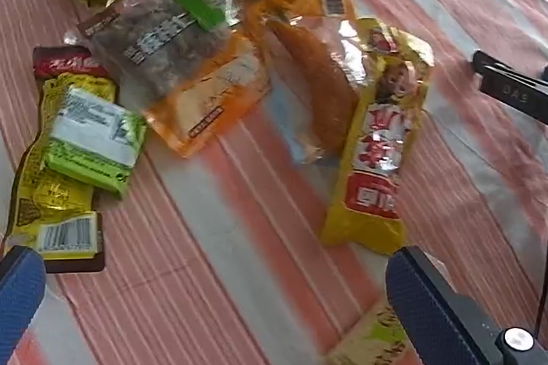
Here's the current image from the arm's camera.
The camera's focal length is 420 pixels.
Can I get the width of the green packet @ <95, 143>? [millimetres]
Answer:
54 millimetres
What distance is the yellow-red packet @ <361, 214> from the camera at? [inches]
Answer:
8.8 inches
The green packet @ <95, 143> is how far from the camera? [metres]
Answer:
0.238 metres
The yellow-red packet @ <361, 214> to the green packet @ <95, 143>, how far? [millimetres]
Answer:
158 millimetres
